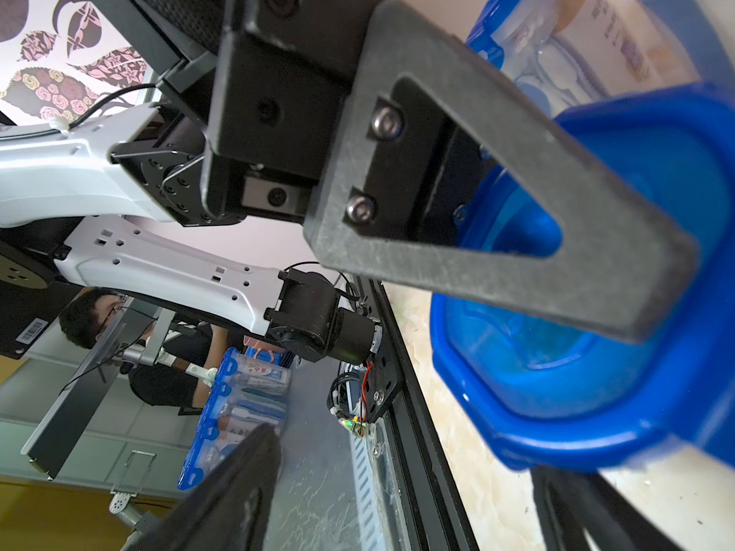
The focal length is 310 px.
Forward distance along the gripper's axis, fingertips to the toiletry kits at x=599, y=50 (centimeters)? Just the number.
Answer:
17.0
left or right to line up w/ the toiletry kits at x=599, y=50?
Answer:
right
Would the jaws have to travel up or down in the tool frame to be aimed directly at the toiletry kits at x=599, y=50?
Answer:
up
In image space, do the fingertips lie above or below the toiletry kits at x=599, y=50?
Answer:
below
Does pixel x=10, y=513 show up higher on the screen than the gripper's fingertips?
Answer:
no
